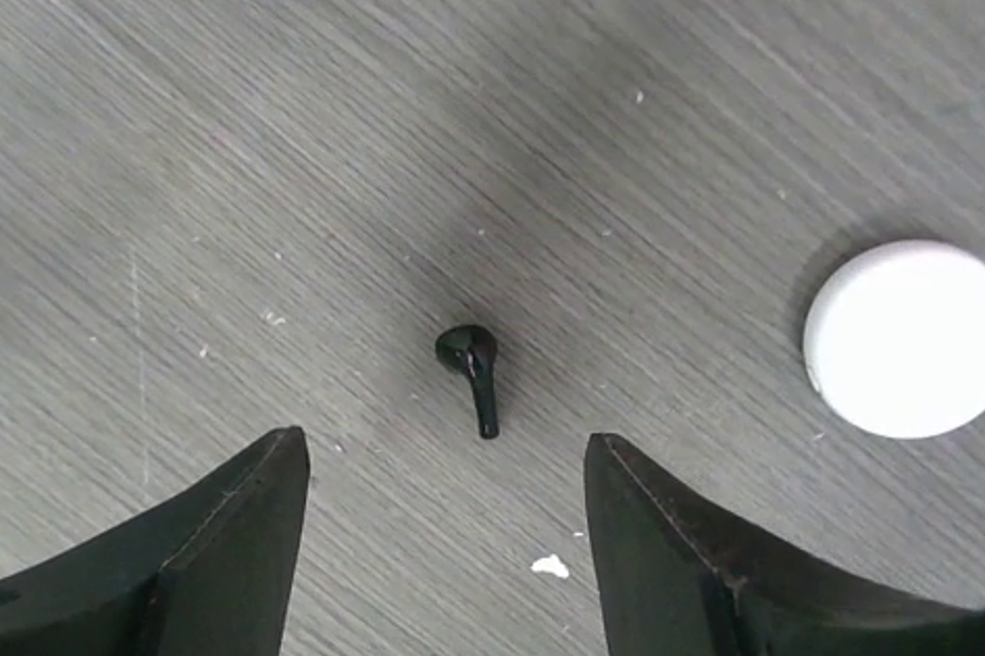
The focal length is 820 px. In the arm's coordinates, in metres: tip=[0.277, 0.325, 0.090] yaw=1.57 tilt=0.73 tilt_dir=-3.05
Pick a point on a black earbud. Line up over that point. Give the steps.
Black earbud: at (469, 350)
Where the gripper would land: (468, 380)
Error right in the image: about 0.001 m
Error up in the image: about 0.008 m
Image right, in the arm's axes = (cos(yaw), sin(yaw)) = (cos(1.57), sin(1.57)) = (0.001, 1.000)
Image up, in the arm's axes = (-sin(yaw), cos(yaw)) = (-1.000, 0.001)
Move = error right * image right + error up * image up = 0.001 * (0.001, 1.000) + 0.008 * (-1.000, 0.001) = (-0.008, 0.001) m
Target = tip + move = (0.277, 0.325) + (-0.008, 0.001) = (0.269, 0.326) m
Length of the move = sqrt((-0.008)^2 + 0.001^2) = 0.008 m
Lined up to begin with (within 0.02 m)? 0.008 < 0.02, so yes
